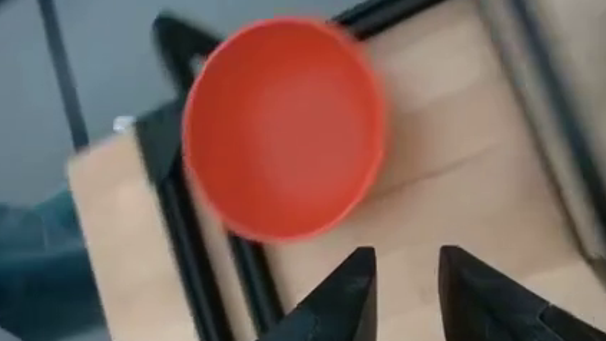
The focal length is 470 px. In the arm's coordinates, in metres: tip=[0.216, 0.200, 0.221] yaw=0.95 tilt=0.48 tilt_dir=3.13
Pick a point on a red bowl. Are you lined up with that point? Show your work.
Red bowl: pixel (282, 128)
Going straight down, the gripper lands at: (477, 226)
Gap right in the picture ~ -0.151 m
Gap up in the picture ~ 0.079 m
Picture right, in the arm's axes = (cos(yaw), sin(yaw)) = (cos(0.95), sin(0.95)) = (0.582, 0.813)
Picture up, in the arm's axes = (-sin(yaw), cos(yaw)) = (-0.813, 0.582)
Move = gap right * picture right + gap up * picture up = -0.151 * (0.582, 0.813) + 0.079 * (-0.813, 0.582) = (-0.152, -0.077) m
Goal = tip + move = (0.216, 0.200) + (-0.152, -0.077) = (0.064, 0.123) m
Distance to move = sqrt((-0.152)**2 + (-0.077)**2) = 0.170 m
Lined up (within 0.02 m)? 0.170 >= 0.02, so no
